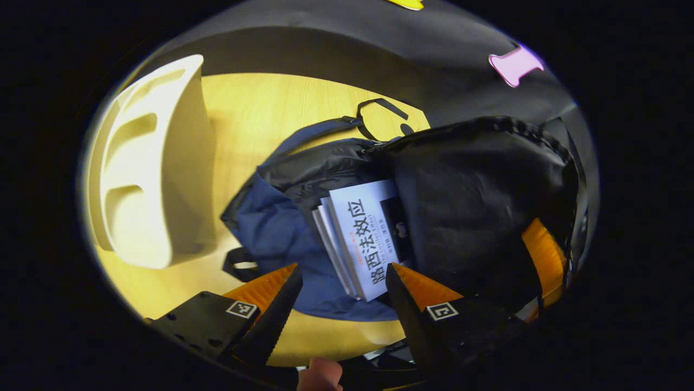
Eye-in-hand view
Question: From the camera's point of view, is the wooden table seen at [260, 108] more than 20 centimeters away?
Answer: Yes.

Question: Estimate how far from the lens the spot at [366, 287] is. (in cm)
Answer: 19.6 centimeters.

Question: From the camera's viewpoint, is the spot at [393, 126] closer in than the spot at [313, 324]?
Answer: No.

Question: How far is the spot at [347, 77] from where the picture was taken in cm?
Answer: 34.8 centimeters.

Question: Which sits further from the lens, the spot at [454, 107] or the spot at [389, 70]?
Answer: The spot at [454, 107].

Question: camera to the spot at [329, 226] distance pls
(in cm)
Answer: 20.2 centimeters.

